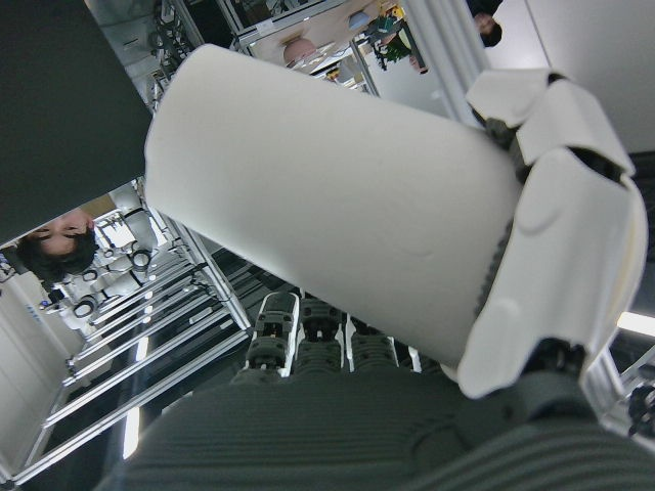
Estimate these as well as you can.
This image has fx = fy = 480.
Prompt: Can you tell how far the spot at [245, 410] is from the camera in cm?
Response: 8.9 centimeters

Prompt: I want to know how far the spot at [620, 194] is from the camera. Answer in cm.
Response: 7.9 centimeters

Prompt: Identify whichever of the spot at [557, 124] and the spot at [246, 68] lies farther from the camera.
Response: the spot at [246, 68]

